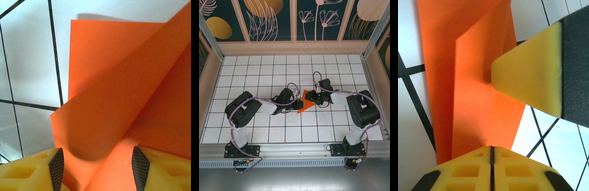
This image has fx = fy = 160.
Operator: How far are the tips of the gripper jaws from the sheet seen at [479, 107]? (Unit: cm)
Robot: 2.9cm
